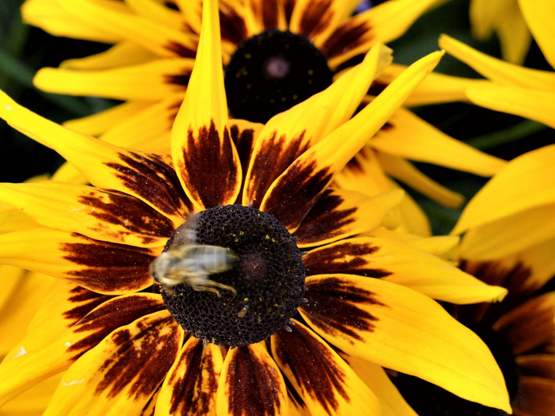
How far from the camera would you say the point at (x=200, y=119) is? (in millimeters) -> 207 mm
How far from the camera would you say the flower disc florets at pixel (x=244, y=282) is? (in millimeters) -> 198 mm
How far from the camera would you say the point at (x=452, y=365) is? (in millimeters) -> 204 mm
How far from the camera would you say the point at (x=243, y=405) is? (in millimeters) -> 207 mm
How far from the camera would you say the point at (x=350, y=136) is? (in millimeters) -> 204 mm
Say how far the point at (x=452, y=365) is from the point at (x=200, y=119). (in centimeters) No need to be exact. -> 5 cm
